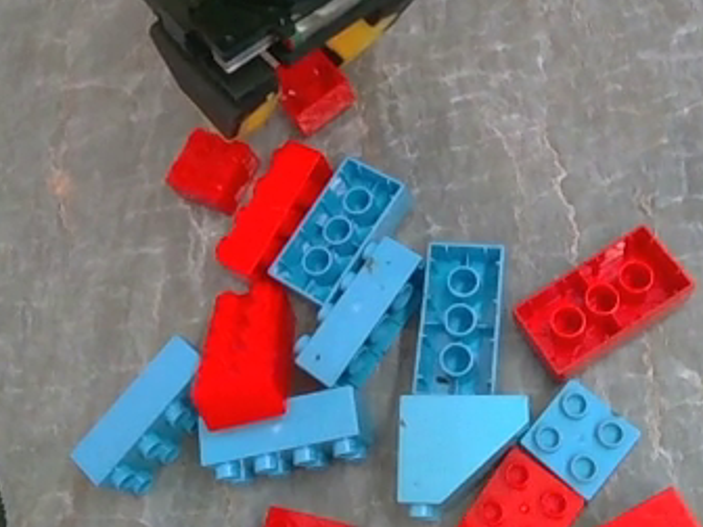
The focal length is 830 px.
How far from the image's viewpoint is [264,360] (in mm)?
323

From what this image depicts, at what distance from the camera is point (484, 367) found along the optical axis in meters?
0.33

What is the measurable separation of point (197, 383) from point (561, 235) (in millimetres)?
164

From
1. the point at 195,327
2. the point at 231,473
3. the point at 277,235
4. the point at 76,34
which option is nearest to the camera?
the point at 231,473

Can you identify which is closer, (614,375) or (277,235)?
(614,375)

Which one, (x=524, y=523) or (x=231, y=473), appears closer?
(x=524, y=523)

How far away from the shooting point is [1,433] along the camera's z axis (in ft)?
1.27

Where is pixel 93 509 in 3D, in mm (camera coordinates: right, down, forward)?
(-110, 104, 364)

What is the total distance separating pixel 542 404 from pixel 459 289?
0.06 meters

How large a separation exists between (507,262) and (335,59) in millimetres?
129

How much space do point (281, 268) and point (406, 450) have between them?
0.10 metres

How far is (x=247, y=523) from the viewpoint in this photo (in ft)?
1.14

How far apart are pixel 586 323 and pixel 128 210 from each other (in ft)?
0.75

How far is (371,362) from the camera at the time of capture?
343 mm

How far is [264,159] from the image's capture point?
0.41 m

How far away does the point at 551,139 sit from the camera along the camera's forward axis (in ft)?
1.22

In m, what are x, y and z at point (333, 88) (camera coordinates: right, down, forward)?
(-0.008, -0.083, 0.387)

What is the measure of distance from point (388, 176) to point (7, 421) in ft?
0.68

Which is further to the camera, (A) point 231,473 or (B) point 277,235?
(B) point 277,235

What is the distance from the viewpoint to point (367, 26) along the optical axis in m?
0.35

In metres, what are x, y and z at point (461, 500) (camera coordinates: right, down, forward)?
(0.043, 0.091, 0.328)

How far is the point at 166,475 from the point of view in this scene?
0.36 metres

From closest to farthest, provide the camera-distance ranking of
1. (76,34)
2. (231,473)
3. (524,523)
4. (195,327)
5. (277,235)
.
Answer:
(524,523)
(231,473)
(277,235)
(195,327)
(76,34)
